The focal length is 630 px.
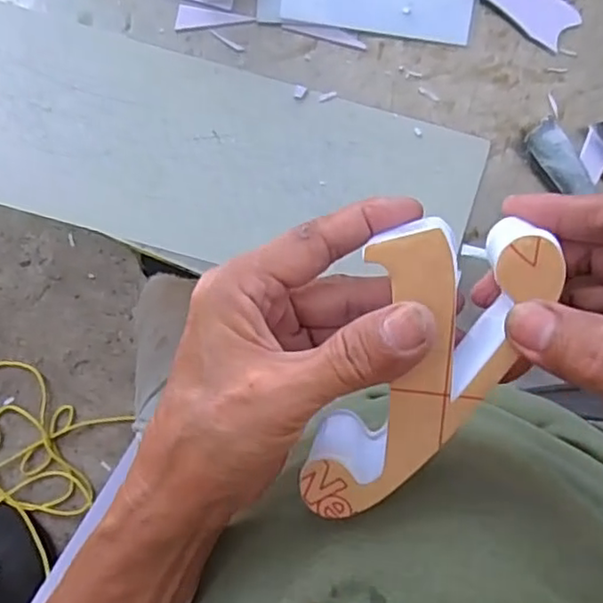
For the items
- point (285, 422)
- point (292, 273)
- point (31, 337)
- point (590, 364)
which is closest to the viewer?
point (590, 364)

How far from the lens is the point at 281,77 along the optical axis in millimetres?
452

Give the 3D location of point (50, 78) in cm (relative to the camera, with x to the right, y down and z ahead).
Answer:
(-18.0, -16.0, 45.5)

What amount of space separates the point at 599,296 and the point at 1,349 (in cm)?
123.0

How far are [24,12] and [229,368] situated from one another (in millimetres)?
360

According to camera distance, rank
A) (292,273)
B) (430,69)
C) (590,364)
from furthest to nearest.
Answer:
(430,69), (292,273), (590,364)

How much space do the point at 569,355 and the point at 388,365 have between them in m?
0.06

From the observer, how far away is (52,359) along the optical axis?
4.121 ft

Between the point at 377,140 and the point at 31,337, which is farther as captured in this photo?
the point at 31,337

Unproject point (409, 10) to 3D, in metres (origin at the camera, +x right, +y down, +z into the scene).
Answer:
(0.075, -0.203, 0.441)

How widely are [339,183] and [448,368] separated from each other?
250mm

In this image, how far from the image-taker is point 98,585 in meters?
0.25

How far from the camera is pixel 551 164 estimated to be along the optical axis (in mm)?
442

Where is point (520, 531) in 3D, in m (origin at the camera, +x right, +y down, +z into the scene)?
(0.091, 0.096, 0.264)

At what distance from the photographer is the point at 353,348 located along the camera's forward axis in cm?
22.6

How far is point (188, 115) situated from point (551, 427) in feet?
1.05

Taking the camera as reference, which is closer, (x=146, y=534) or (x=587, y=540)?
(x=146, y=534)

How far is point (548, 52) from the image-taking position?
0.45 m

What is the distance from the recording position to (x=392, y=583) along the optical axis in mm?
246

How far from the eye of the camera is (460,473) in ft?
0.92

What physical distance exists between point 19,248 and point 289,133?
3.122 ft

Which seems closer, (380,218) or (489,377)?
(489,377)

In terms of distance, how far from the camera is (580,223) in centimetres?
24.0
